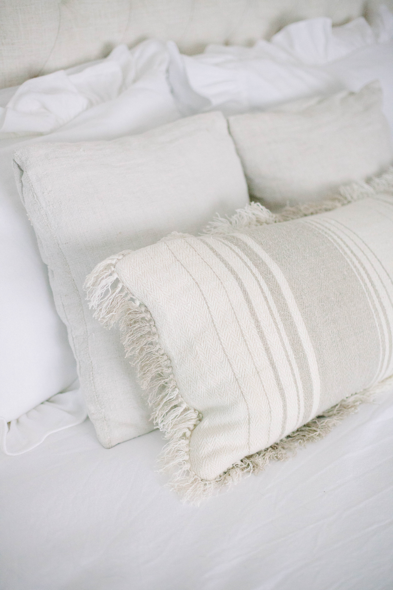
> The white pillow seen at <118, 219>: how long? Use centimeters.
About 46 centimetres.
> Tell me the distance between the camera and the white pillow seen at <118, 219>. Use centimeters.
Depth: 76 centimetres.
